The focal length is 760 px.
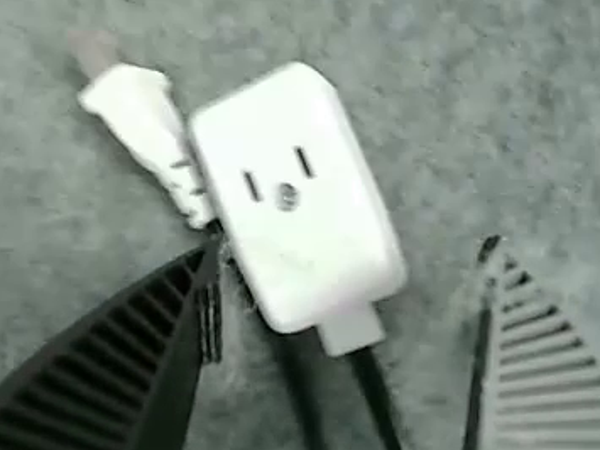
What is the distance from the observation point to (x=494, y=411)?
3.56 inches

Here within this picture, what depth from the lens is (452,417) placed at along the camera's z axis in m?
0.15

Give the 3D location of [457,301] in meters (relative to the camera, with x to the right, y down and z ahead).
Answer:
(0.031, 0.015, 0.154)

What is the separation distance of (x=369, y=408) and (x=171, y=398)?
0.06m

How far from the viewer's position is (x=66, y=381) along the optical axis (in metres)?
0.10

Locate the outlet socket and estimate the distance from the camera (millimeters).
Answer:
[291,195], 150 millimeters

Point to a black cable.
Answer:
(381,432)

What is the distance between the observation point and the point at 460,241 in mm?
154

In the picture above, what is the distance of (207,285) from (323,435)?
53 mm

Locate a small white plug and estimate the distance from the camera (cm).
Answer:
(136, 124), 16.8 cm

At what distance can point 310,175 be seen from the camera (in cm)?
14.8

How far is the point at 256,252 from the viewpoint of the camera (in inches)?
5.94

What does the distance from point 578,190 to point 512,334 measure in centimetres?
5.3

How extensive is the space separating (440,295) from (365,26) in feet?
0.19

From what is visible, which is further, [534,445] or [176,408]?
[176,408]

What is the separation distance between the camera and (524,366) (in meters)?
0.10

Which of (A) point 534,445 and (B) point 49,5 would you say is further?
(B) point 49,5

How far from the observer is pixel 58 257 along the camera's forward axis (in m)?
0.18

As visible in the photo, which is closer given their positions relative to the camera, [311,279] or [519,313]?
[519,313]

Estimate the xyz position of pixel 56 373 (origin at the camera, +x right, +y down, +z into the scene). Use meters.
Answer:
(-0.031, 0.018, 0.097)
